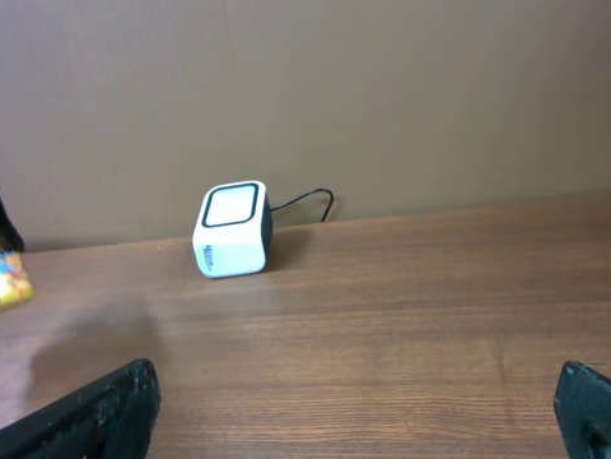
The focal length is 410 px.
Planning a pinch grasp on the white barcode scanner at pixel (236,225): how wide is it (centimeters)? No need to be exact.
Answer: Approximately 10 centimetres.
